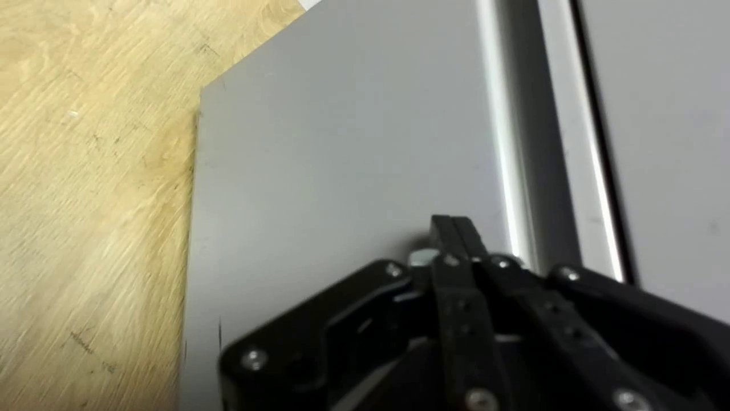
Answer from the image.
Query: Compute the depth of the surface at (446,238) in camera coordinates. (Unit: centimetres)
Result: 14.6 centimetres, roughly.
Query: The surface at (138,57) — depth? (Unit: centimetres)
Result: Approximately 37.4 centimetres.
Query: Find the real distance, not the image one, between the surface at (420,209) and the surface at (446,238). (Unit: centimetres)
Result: The distance is about 4.5 centimetres.
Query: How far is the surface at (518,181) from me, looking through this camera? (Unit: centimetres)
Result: Somewhere near 17.0 centimetres.
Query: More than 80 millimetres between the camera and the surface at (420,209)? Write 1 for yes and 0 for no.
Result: 1
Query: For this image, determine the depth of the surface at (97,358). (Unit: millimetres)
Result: It's 303 millimetres away.
